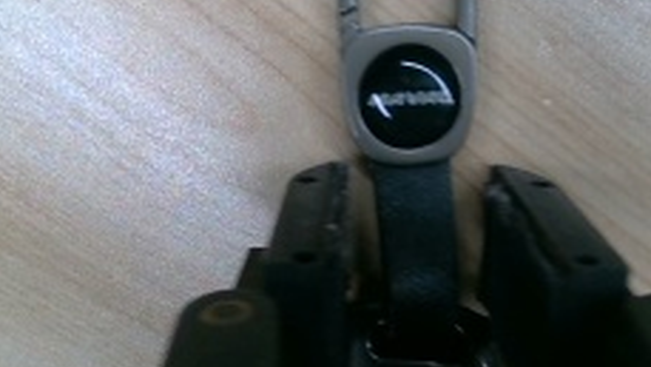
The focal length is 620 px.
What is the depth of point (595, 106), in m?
0.104
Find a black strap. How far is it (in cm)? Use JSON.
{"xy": [413, 194], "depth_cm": 8.7}
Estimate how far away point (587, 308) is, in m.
0.071
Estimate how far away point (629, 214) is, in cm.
10.8
